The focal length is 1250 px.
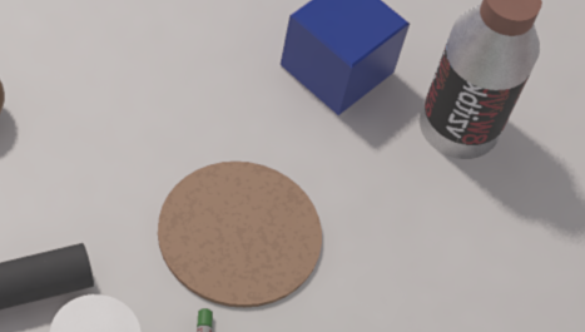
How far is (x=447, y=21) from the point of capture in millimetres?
819

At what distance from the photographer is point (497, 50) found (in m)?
0.686

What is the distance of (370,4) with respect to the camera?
0.752m

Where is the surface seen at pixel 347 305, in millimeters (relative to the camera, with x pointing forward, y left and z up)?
(699, -31, -77)

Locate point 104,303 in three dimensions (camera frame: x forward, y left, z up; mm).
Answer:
(656, 99, -73)

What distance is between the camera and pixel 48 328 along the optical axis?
26.26 inches

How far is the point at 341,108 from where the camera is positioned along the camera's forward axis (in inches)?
29.94

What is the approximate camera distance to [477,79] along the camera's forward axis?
699 mm

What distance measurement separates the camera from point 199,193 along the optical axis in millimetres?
721

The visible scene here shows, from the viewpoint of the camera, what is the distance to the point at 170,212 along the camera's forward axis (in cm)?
71.1

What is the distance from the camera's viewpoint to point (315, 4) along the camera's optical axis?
74.7 cm
